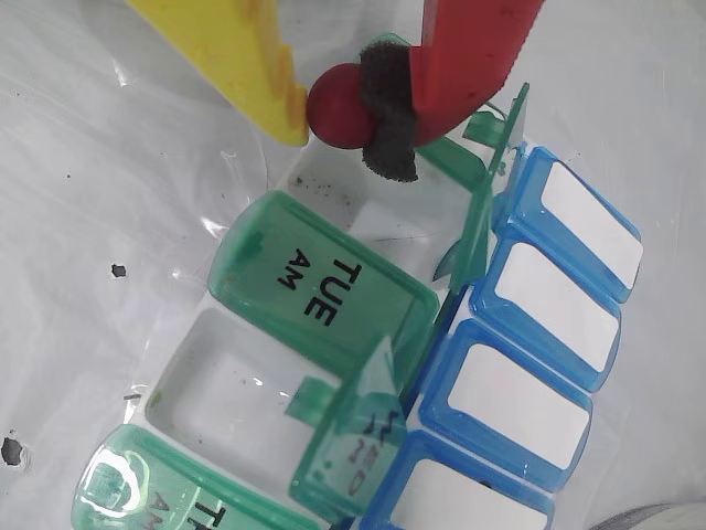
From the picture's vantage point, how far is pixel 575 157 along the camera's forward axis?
12.8 centimetres

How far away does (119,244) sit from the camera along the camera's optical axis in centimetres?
13.0

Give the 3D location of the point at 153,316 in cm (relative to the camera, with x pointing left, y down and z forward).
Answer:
(9.1, 2.4, 12.9)

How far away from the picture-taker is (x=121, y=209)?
0.13m

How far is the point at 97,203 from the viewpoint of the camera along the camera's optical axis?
0.426ft

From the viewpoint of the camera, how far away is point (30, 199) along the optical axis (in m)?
0.12

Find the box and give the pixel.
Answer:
(332, 366)

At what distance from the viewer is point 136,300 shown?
0.423 ft

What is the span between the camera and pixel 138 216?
0.432ft

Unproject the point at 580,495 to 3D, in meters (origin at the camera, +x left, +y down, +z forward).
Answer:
(-0.122, 0.119, 0.137)

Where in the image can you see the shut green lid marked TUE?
[321, 289]

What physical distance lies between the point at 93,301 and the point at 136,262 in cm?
2.6

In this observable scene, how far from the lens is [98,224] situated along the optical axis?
12.9 cm
